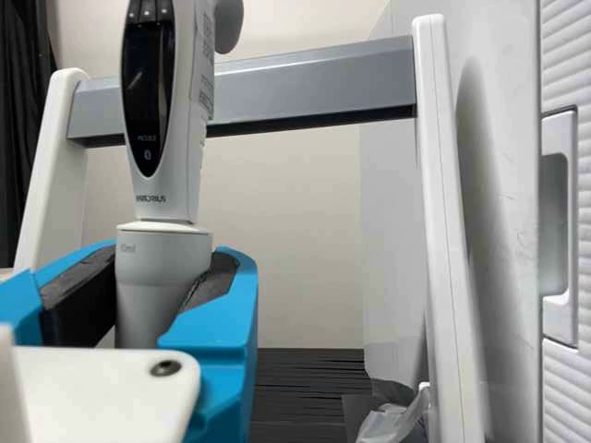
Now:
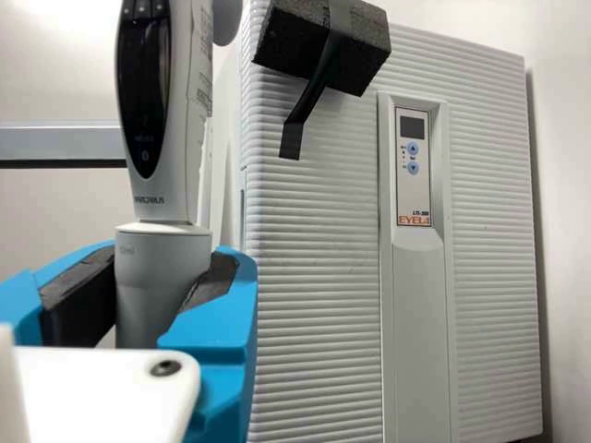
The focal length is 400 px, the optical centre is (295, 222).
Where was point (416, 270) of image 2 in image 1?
out of view
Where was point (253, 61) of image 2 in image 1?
out of view
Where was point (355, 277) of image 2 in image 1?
out of view
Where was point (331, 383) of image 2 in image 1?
out of view
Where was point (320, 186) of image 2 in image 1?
out of view
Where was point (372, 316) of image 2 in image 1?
out of view
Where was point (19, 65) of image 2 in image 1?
hidden
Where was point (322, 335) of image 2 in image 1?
out of view
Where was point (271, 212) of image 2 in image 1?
out of view
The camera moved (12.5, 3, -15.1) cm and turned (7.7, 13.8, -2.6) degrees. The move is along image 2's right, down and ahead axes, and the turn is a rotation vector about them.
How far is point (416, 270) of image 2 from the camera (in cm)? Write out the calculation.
Match in image 1: out of view, so can't triangulate
Estimated depth ≈ 38.1 cm
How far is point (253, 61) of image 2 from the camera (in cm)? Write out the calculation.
Match in image 1: out of view, so can't triangulate
Estimated depth ≈ 33.4 cm
